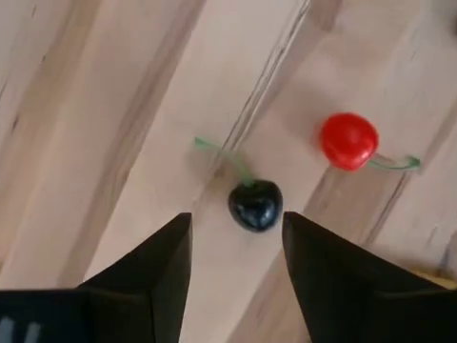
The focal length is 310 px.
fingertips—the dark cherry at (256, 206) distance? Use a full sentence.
Distance from the claw tips to the dark cherry at (256, 206) is estimated at 3.2 centimetres.
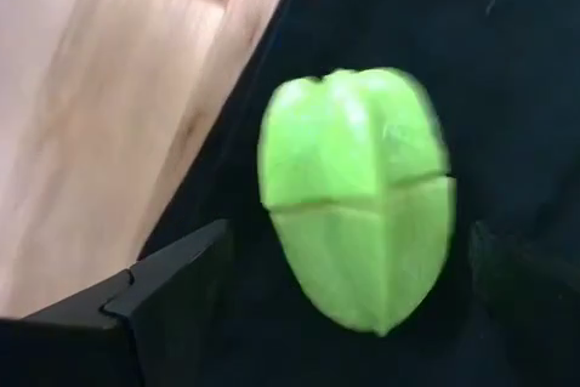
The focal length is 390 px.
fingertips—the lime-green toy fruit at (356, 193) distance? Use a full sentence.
Distance from the claw tips to the lime-green toy fruit at (356, 193) is estimated at 2.0 centimetres.
